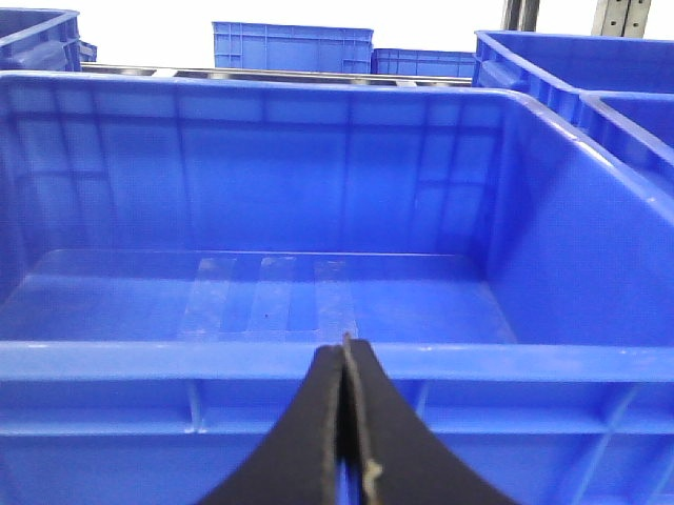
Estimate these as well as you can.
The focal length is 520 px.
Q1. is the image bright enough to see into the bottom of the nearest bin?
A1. Yes, it's well lit and the bottom of the bin is clearly visible.

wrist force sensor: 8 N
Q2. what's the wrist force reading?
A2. 8 N

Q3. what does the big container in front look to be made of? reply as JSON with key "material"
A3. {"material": "plastic"}

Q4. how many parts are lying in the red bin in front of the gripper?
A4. The bin in front of the gripper is blue, not red, and it looks empty.

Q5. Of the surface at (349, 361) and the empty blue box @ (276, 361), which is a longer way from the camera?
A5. The empty blue box @ (276, 361)

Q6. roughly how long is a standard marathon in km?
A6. About 42.2 km

